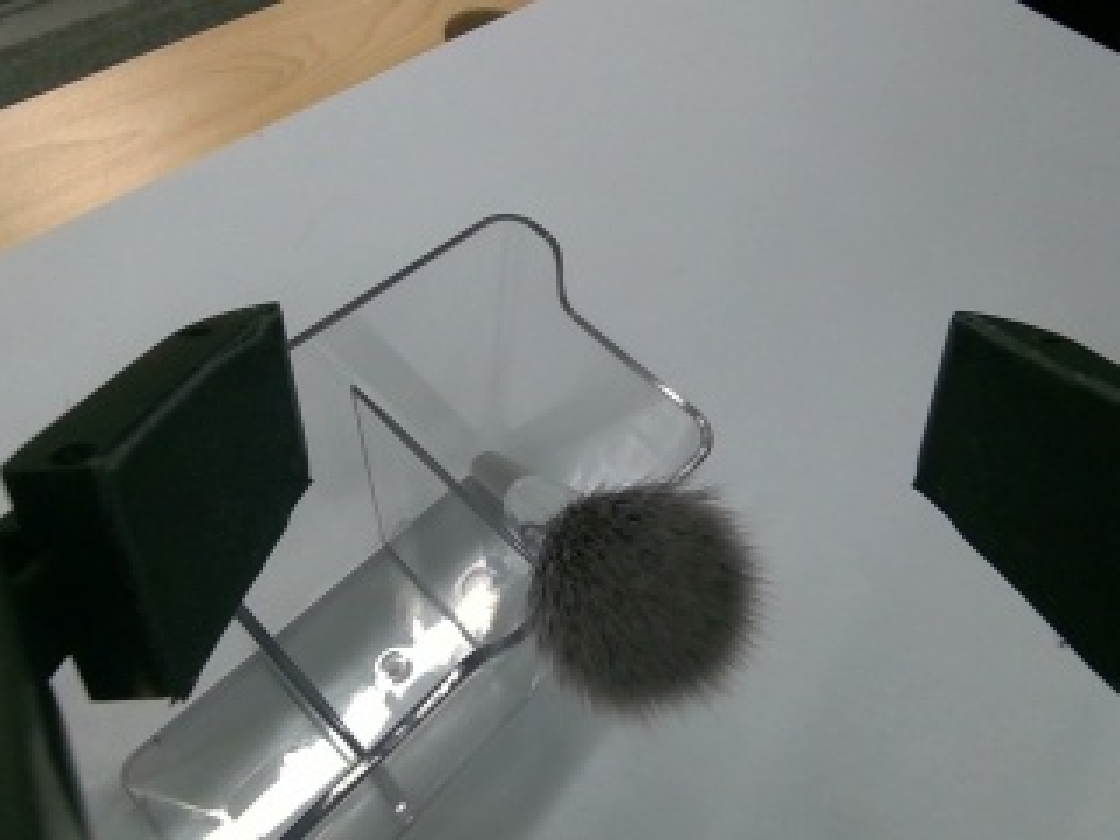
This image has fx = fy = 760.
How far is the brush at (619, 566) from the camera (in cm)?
8.6
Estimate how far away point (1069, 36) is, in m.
0.427
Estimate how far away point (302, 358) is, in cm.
13.2
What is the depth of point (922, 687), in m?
0.211
